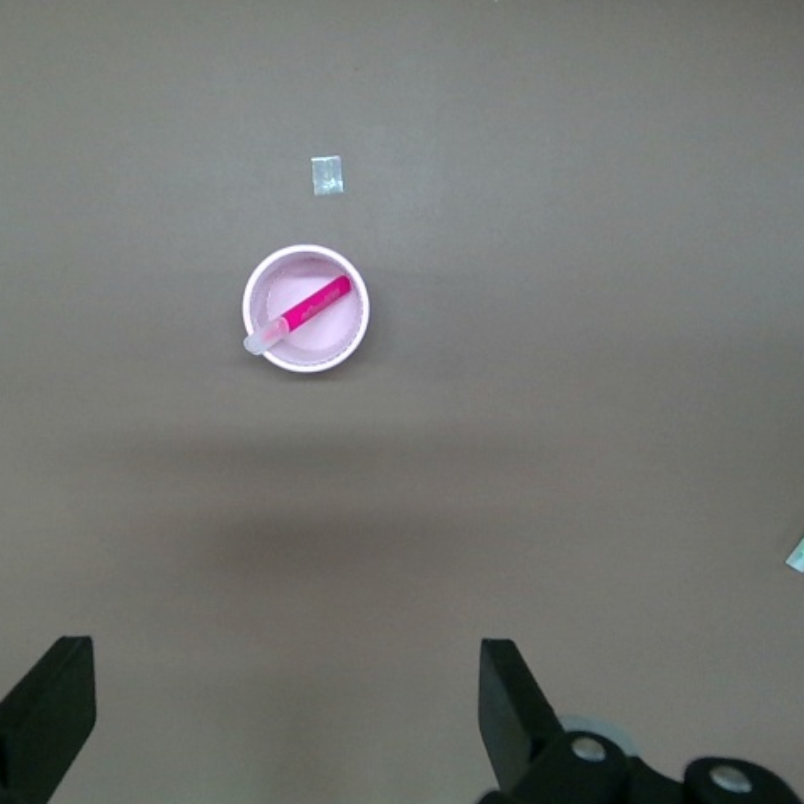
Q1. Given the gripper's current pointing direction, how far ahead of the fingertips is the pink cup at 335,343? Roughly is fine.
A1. Approximately 39 cm

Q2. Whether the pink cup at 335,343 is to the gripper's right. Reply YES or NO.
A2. YES

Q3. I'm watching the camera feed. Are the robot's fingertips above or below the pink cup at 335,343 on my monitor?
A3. Below

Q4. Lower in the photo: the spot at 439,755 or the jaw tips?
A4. The spot at 439,755

